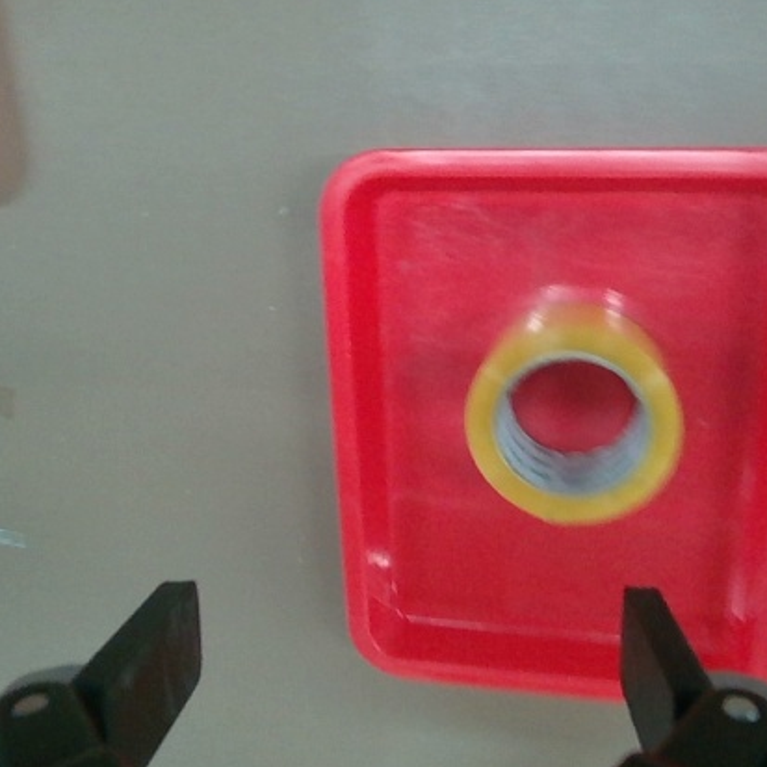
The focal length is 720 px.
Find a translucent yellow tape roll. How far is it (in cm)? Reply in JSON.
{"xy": [602, 483], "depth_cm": 39.1}
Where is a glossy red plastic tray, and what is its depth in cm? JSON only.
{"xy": [446, 242], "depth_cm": 40.7}
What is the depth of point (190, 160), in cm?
41.9
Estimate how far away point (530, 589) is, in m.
0.47
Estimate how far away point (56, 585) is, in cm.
53.2
